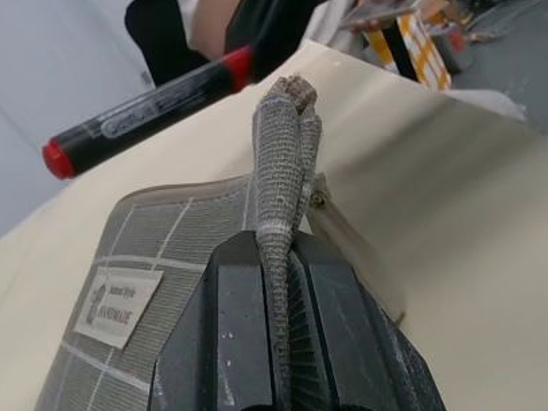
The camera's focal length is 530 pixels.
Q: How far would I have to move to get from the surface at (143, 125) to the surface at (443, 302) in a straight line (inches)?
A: Around 4.8 inches.
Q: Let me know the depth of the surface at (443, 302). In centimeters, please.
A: 18.4 centimeters, roughly.
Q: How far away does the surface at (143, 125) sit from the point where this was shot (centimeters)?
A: Estimated at 19.0 centimeters.
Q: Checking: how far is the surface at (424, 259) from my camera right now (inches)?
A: About 8.1 inches.
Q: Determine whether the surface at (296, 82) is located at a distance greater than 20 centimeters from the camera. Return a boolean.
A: false
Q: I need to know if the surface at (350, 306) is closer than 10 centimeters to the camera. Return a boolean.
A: true
